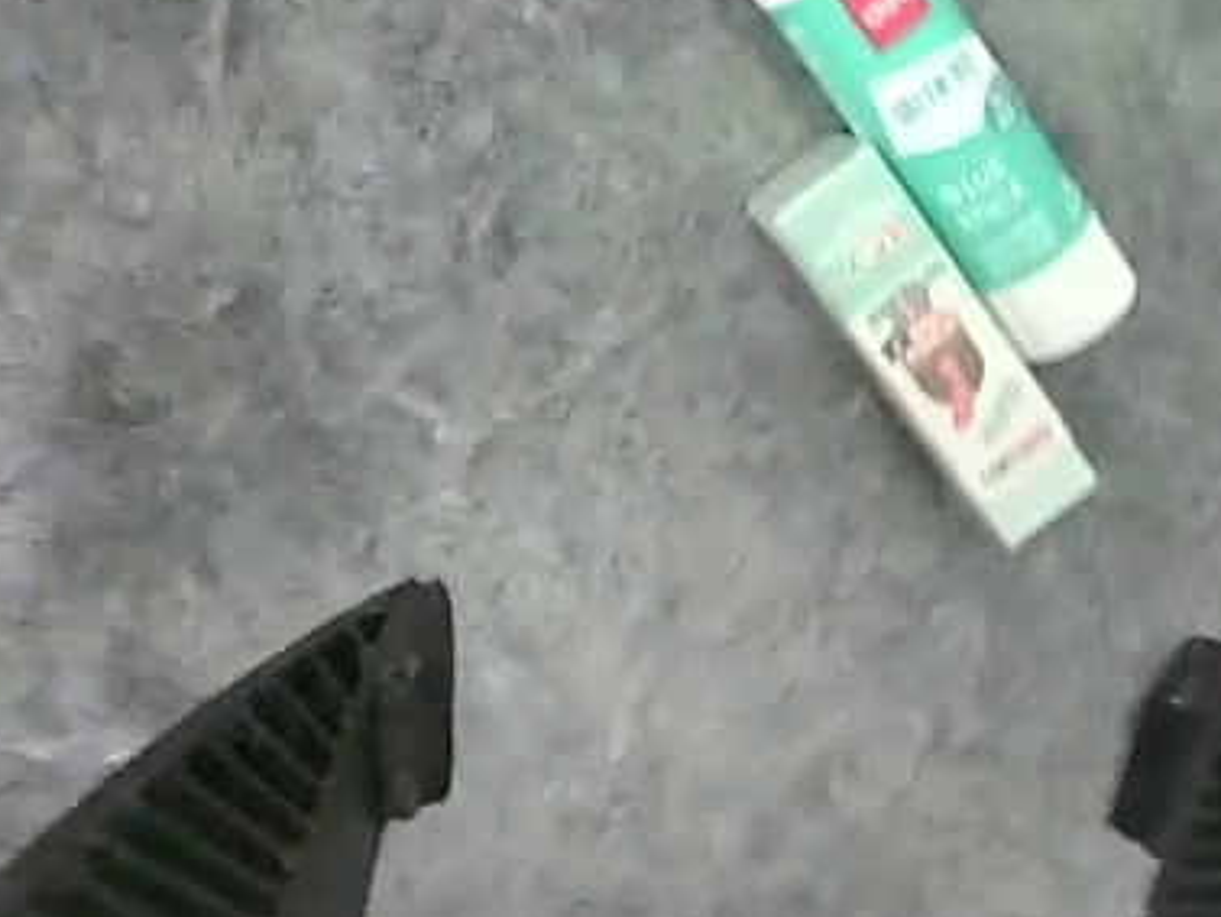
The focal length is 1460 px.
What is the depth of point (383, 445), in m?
0.197
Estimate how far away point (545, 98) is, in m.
0.189
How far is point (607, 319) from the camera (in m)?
0.198
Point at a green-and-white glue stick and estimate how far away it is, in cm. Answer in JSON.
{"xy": [908, 53], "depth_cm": 17.8}
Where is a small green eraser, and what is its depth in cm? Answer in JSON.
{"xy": [924, 338], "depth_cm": 18.9}
